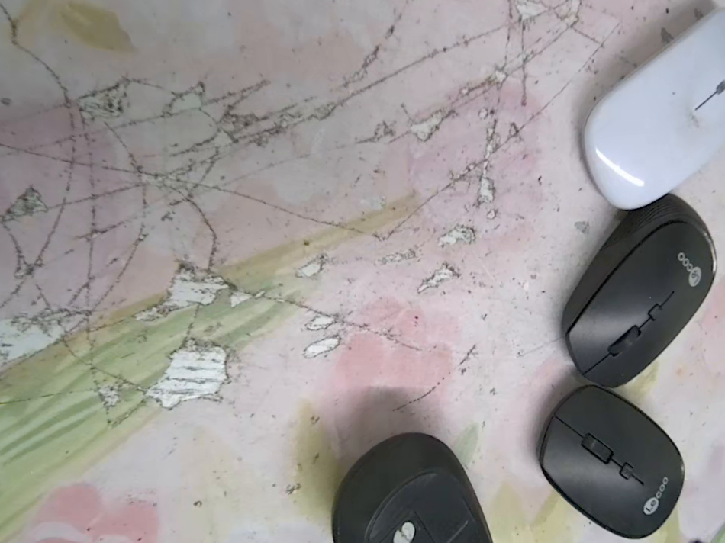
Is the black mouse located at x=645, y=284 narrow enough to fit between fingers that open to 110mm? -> Yes.
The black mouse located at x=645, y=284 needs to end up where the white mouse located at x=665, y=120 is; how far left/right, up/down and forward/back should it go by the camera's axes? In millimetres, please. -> Right by 7mm, up by 71mm, back by 7mm.
